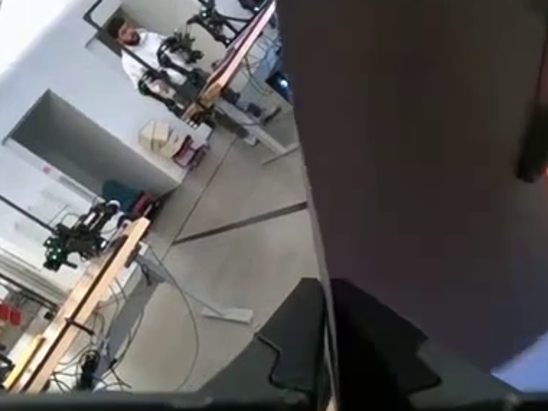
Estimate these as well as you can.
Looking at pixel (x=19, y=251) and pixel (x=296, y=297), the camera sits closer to pixel (x=296, y=297).
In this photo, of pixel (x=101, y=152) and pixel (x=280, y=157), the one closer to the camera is pixel (x=280, y=157).
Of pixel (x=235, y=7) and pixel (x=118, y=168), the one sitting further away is pixel (x=118, y=168).
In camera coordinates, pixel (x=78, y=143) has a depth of 5.37 m.
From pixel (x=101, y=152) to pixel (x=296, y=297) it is 5.74 m.
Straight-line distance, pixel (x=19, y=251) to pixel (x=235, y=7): 3.01 m.
